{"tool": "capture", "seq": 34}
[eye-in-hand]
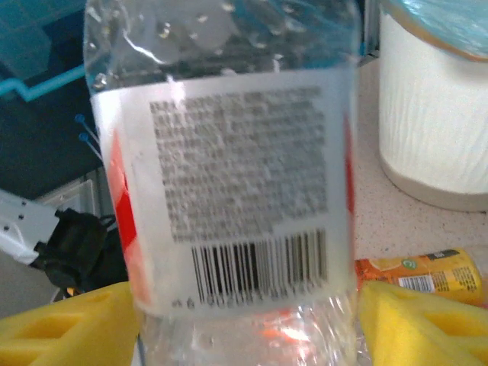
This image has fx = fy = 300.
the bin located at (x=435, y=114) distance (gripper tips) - 32.6 cm
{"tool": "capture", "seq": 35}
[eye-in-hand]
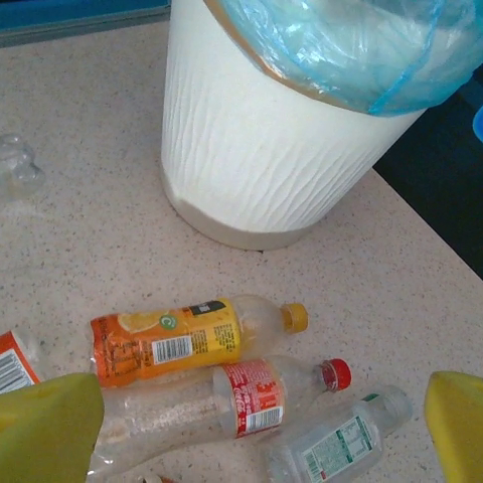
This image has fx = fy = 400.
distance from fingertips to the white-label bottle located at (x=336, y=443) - 27.4 cm
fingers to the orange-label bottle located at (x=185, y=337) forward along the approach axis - 19.9 cm
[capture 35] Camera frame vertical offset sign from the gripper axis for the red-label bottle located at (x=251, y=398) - down
